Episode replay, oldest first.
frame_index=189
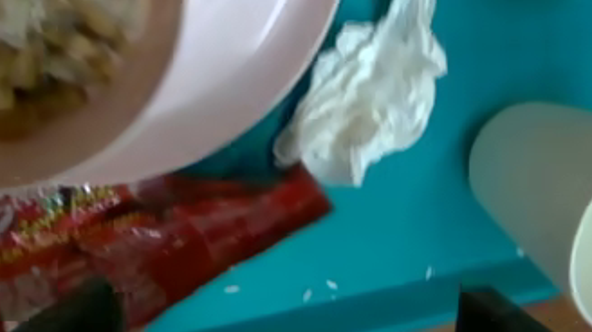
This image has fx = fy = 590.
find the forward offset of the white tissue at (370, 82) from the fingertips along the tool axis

141 millimetres

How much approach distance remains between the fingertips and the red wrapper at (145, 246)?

102 millimetres

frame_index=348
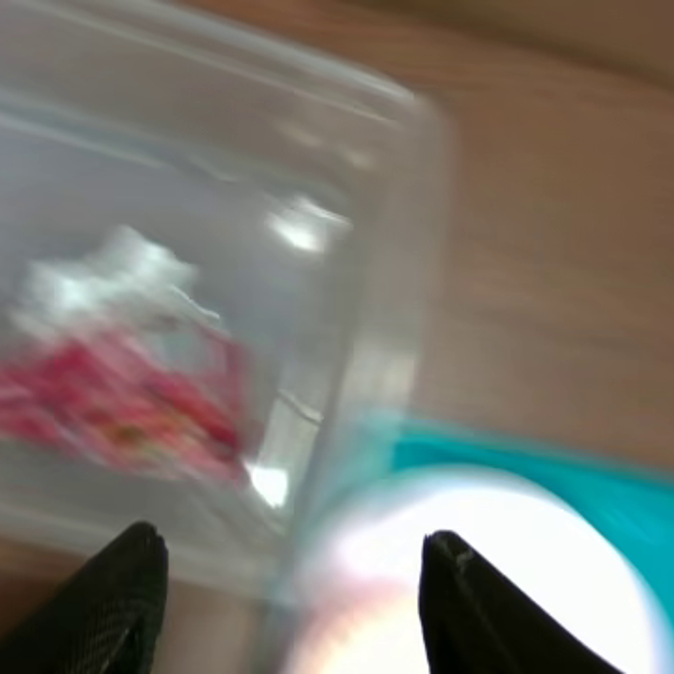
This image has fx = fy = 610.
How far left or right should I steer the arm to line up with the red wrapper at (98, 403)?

left 93 millimetres

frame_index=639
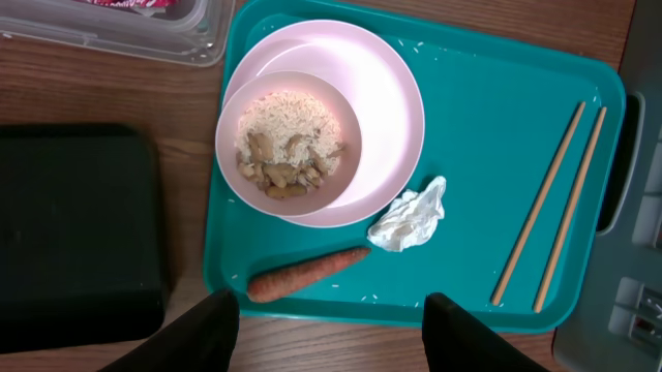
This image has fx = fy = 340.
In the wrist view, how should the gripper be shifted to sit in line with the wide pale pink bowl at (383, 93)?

right 49 millimetres / up 11 millimetres

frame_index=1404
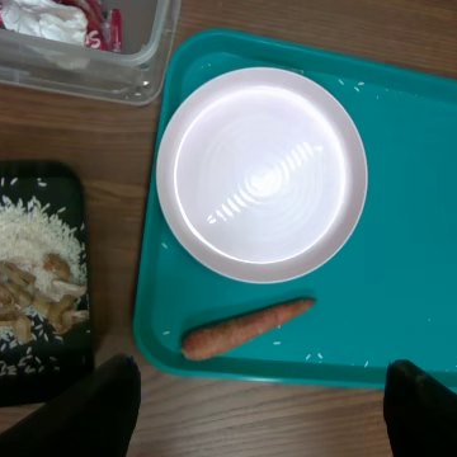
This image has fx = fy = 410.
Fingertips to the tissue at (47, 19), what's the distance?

320 millimetres

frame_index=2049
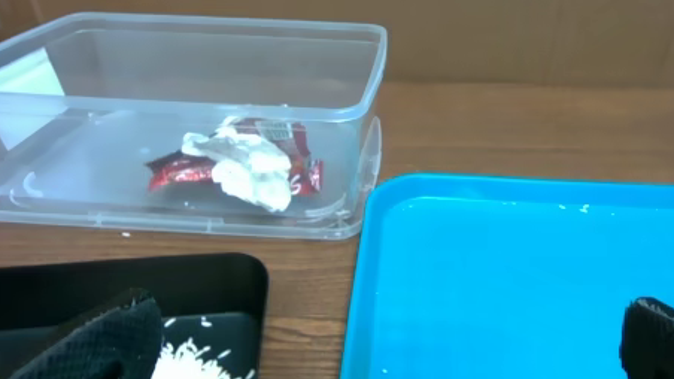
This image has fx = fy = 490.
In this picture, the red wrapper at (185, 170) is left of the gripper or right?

left

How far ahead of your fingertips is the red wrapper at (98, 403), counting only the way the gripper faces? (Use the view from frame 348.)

174 millimetres

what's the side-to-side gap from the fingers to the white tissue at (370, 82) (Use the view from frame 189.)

right 32 millimetres

